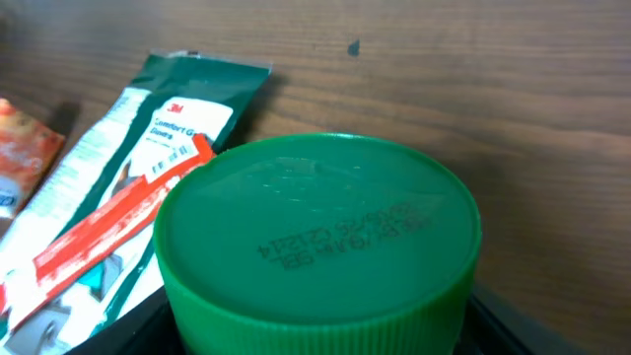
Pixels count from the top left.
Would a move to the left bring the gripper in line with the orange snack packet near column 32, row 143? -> Yes.
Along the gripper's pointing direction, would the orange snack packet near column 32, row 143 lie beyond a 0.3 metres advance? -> No.
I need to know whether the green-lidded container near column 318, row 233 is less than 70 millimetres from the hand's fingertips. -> Yes.
